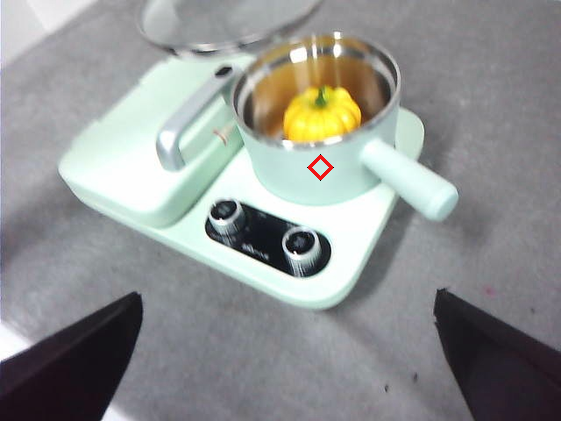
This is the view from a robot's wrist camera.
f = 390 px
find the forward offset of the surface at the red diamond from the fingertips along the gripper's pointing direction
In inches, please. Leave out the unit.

9.1

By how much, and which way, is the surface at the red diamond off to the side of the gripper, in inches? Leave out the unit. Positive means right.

+1.1

